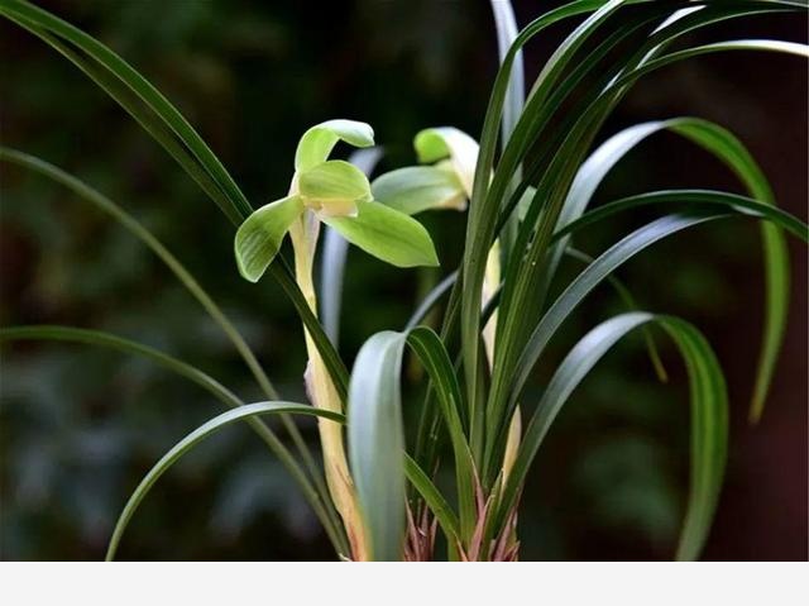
Input: Given the green orchid flower at pixel column 331, row 206 and the long arching leaf at pixel column 700, row 416, return the one closer to the camera.
A) the green orchid flower B) the long arching leaf
Output: A
Input: In this picture, how far from the camera is the curved leaf at pixel column 747, row 179?
A) 0.381 m B) 1.574 m C) 0.775 m D) 0.188 m
Output: A
